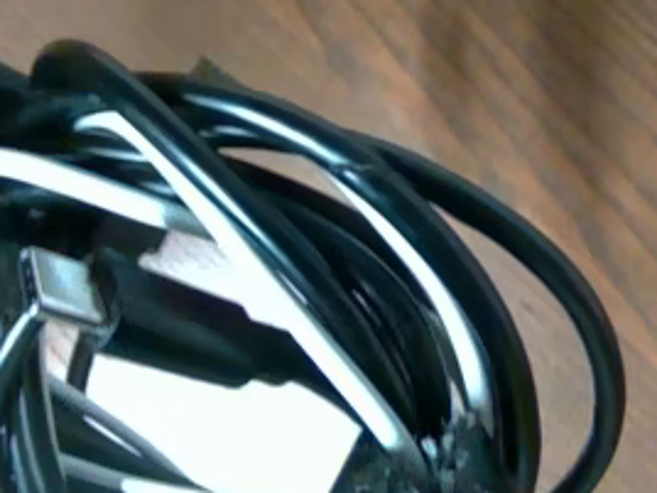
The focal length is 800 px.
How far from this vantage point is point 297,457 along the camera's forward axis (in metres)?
0.32

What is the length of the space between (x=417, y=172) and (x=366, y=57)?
0.22m

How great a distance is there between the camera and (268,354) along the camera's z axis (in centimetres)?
13.8

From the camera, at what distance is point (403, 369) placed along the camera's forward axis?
0.312ft

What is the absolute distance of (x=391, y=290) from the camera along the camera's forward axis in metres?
0.10

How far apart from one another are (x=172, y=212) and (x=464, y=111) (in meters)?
0.23

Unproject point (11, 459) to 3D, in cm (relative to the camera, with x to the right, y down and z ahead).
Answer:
(-4.6, 3.1, 12.2)

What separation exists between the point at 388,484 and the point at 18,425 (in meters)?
0.07

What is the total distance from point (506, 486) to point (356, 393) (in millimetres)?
21

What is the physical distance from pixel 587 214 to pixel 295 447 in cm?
14.5

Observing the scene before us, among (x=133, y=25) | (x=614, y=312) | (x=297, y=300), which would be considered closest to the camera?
(x=297, y=300)

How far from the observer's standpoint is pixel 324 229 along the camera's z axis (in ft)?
0.32

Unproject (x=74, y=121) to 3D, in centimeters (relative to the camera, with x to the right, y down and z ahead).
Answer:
(-3.0, -1.5, 9.8)

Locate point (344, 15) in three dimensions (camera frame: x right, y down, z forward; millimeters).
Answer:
(7, -92, 316)

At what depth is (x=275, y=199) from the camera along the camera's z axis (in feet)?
0.32

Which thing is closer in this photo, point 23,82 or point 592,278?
point 23,82

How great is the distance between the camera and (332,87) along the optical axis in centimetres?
31.7

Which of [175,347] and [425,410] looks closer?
[425,410]

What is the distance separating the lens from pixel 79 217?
104 mm

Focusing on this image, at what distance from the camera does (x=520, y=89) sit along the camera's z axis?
298 mm

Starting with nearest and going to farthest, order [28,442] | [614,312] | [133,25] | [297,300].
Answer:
[297,300], [28,442], [614,312], [133,25]

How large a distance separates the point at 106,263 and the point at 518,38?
230mm

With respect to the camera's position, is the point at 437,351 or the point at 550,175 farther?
the point at 550,175
